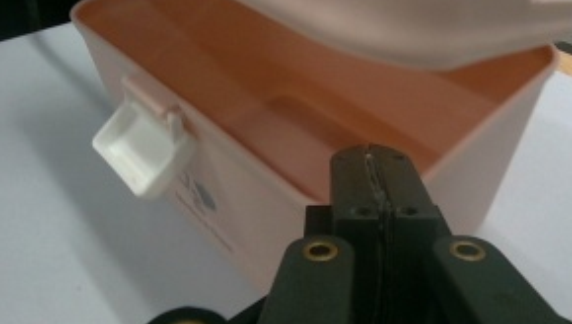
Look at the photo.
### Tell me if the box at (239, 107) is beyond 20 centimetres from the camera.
yes

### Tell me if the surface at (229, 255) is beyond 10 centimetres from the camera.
yes

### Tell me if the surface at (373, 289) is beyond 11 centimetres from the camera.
no

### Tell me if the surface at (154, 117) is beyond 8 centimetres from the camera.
yes

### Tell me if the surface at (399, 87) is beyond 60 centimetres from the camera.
no

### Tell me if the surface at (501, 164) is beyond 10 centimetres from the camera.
yes

